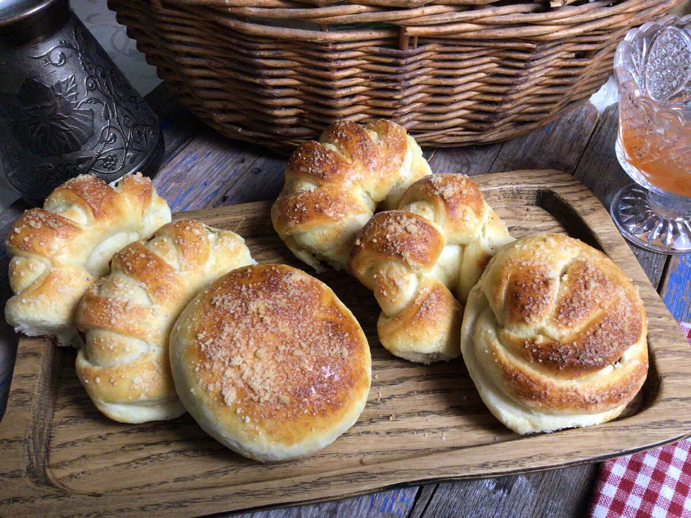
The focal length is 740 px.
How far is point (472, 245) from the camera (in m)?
0.355
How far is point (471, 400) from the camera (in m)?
0.341
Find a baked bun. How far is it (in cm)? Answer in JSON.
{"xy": [148, 316], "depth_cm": 33.0}
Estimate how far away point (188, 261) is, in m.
0.345
